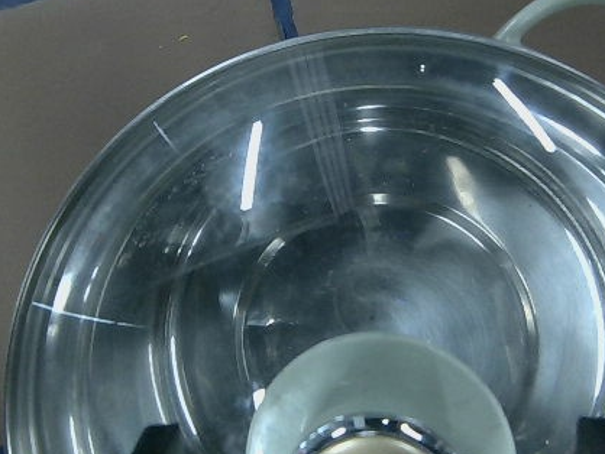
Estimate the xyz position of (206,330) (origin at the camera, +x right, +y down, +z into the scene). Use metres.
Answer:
(-0.041, 0.044, 0.289)

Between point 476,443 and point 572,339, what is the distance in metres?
0.125

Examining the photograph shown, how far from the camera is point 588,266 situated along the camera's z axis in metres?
0.250

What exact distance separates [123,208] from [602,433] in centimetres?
16.0

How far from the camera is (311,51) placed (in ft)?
0.679

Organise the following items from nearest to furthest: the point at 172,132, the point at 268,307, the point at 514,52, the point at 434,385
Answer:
the point at 434,385 < the point at 514,52 < the point at 172,132 < the point at 268,307

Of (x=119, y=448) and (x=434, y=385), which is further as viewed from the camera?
(x=119, y=448)

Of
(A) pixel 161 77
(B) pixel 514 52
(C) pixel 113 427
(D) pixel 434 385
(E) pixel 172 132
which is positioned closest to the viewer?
(D) pixel 434 385

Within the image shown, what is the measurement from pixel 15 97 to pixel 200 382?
0.187 m

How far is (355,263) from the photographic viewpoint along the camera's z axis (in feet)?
0.968

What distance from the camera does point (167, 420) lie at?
10.80 inches

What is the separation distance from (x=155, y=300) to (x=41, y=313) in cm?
5.0

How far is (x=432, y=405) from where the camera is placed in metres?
0.161

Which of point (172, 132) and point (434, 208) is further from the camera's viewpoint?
point (434, 208)

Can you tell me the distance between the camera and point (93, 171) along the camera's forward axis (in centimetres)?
21.8

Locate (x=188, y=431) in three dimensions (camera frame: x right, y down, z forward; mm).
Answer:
(-47, 84, 282)

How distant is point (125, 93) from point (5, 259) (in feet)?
0.367

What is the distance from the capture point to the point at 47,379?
0.749 feet

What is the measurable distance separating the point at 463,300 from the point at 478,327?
13 millimetres

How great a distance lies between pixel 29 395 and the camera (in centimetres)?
22.7

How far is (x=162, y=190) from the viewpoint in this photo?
237 millimetres

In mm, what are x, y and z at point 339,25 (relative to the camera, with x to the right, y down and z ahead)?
(18, -101, 329)
